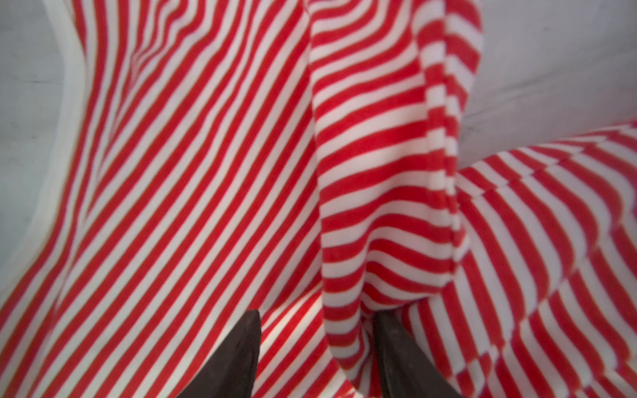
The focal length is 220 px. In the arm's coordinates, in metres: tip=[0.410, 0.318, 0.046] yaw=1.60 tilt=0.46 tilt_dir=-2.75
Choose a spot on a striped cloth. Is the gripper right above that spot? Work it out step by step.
Striped cloth: at (262, 184)
Spot straight below the gripper: (319, 296)
Gap right in the picture ≈ -0.029 m
Gap up in the picture ≈ 0.054 m
Picture right, in the arm's axes = (cos(yaw), sin(yaw)) = (cos(1.60), sin(1.60)) = (-0.029, 1.000)
Picture up, in the arm's axes = (-sin(yaw), cos(yaw)) = (-1.000, -0.029)
Move = gap right × picture right + gap up × picture up = -0.029 × (-0.029, 1.000) + 0.054 × (-1.000, -0.029) = (-0.053, -0.031) m
Target = tip + move = (0.410, 0.318) + (-0.053, -0.031) = (0.357, 0.287) m
Distance to move = √((-0.053)² + (-0.031)²) = 0.061 m
Lined up (within 0.02 m)? 0.061 ≥ 0.02, so no
